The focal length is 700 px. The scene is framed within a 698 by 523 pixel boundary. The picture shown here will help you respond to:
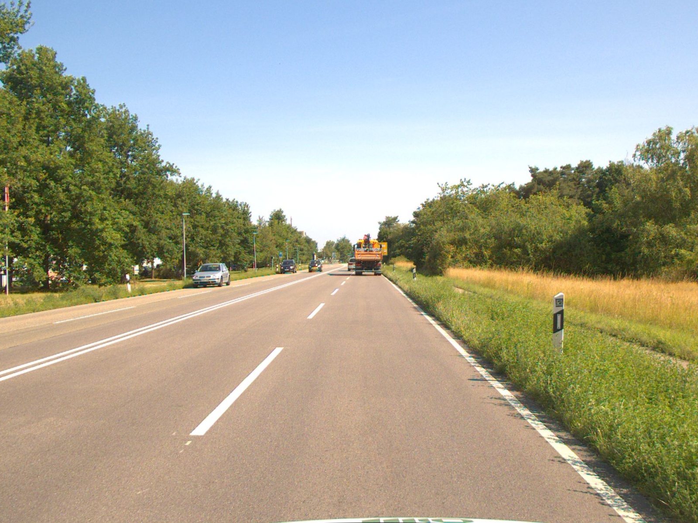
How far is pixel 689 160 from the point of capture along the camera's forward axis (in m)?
47.2

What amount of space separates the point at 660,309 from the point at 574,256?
123ft

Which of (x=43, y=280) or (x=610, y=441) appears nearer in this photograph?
(x=610, y=441)

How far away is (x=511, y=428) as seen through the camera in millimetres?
6483

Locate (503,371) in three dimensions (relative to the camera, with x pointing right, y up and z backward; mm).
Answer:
(2105, -1428, -9554)

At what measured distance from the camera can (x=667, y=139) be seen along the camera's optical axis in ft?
167

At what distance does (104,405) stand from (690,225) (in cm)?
4622

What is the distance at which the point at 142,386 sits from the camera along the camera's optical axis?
8619 mm

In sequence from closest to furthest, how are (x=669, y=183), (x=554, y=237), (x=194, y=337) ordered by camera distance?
1. (x=194, y=337)
2. (x=669, y=183)
3. (x=554, y=237)

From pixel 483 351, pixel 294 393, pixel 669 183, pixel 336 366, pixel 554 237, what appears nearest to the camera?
pixel 294 393

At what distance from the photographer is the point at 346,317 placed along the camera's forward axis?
18676 mm

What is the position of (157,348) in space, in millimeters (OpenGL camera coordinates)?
(-3211, -1400, -11987)

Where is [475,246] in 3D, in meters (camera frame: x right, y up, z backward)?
(10.28, 1.15, -56.68)

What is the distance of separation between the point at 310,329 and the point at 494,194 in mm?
65333

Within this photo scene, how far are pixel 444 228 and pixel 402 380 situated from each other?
60342 mm

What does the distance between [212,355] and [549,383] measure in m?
5.88

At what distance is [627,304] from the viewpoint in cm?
1765

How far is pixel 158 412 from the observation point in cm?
709

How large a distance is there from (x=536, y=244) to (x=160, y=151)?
3202cm

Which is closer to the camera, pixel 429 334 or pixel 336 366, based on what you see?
pixel 336 366

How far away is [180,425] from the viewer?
6620mm

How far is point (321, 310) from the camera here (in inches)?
824
